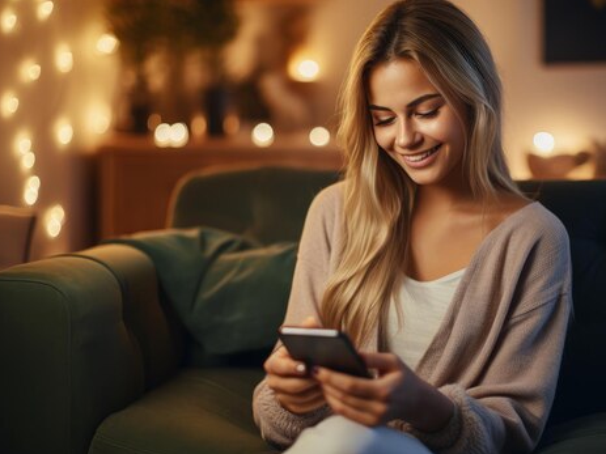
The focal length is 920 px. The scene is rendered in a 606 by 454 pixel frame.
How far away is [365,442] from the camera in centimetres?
121

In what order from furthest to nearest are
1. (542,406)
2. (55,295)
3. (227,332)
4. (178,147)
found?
(178,147)
(227,332)
(55,295)
(542,406)

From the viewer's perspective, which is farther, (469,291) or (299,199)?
(299,199)

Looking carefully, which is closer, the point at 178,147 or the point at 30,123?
the point at 30,123

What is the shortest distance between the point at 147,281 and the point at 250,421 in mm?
447

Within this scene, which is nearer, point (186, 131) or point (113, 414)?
point (113, 414)

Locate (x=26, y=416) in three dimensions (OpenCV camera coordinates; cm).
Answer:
(-51, 35, 173)

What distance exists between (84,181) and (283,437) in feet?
8.05

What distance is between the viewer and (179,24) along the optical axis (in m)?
3.94

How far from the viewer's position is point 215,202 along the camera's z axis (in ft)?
7.93

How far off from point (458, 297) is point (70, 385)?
0.73 metres

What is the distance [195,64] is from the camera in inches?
176

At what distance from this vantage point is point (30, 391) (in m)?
1.72

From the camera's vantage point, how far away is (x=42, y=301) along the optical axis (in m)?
1.72

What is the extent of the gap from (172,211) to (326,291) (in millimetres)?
907

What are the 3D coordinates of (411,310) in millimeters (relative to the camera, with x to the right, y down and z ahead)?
(192, 148, 1618)

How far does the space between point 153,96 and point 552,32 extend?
72.2 inches

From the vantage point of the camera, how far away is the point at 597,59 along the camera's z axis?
389 cm

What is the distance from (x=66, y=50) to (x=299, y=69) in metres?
1.20

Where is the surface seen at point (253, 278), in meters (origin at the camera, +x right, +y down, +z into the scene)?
(-0.11, 0.12, 2.09)

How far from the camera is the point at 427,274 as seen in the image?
1.67m

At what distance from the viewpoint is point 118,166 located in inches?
150

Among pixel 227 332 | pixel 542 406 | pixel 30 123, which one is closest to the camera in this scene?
pixel 542 406
